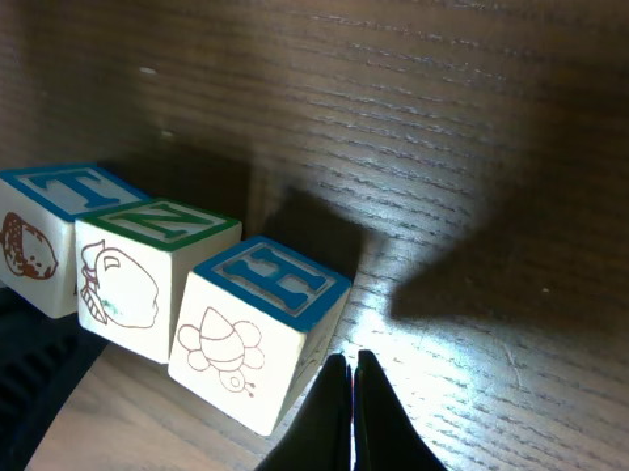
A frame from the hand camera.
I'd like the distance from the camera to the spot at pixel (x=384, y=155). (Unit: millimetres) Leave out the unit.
97
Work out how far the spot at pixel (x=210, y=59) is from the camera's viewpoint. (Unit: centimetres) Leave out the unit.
11.0
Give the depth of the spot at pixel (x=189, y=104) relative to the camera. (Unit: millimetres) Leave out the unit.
116
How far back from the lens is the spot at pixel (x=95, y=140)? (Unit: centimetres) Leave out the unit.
13.4
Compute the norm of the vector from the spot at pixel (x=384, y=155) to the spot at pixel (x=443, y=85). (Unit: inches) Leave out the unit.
0.8
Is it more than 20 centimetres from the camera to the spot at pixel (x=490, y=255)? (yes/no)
No.
